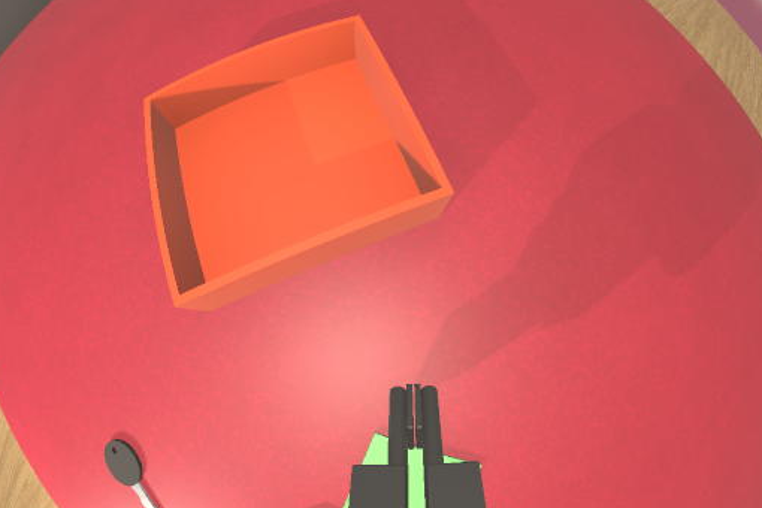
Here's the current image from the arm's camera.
Pointing the fingers straight at the tray at (284,163) calls for a shift of 62 mm left and 81 mm up.
Distance from the fingertips to the key at (132,475): 164 mm.
The alignment correction needed for the spot at pixel (277,235) in the gripper's own frame is 62 mm left and 53 mm up.
